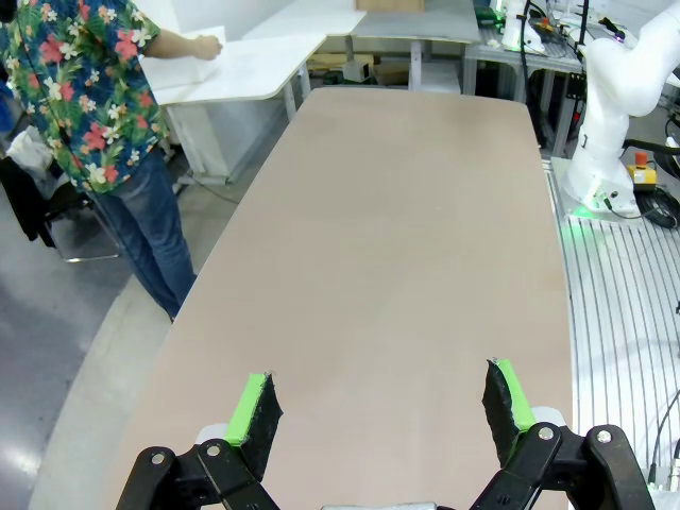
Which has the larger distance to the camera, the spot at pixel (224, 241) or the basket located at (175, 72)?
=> basket located at (175, 72)
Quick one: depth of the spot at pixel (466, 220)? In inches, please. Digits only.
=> 25.7
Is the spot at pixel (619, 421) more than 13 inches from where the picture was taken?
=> yep
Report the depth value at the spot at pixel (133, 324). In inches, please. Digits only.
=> 67.2
